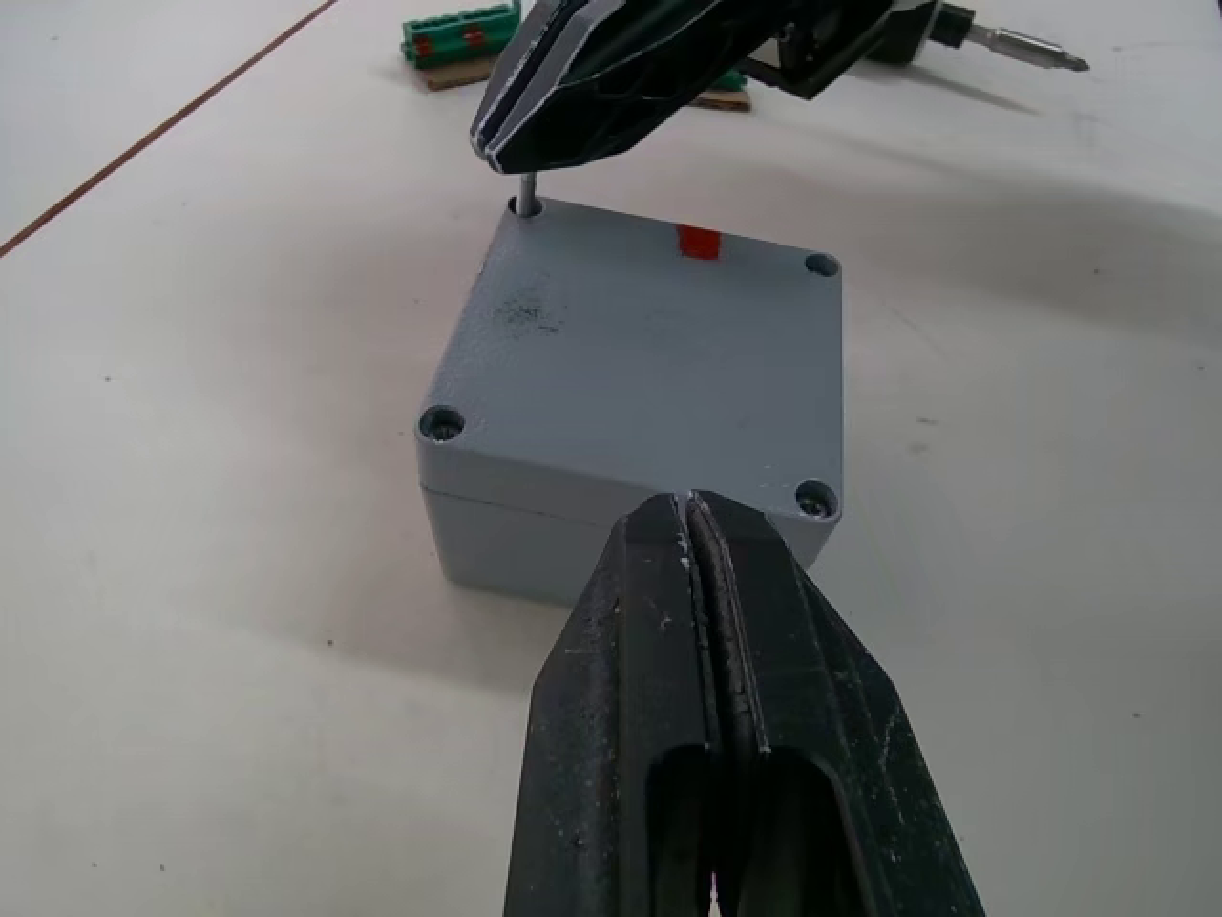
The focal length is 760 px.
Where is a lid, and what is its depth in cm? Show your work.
Location: (638, 354)
Opposite edges: (453, 338), (841, 414)
Apparent span = √((841 - 453)² + (414 - 338)²) = 395 px
Real span ≈ 7.4 cm
Depth = focal length · real span / apparent span = 760 · 7.4 / 395 = 14.2 cm
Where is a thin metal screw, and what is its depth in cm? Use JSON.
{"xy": [522, 197], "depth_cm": 15.9}
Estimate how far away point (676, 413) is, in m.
0.137
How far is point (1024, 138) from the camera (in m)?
0.314
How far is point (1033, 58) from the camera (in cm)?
31.7
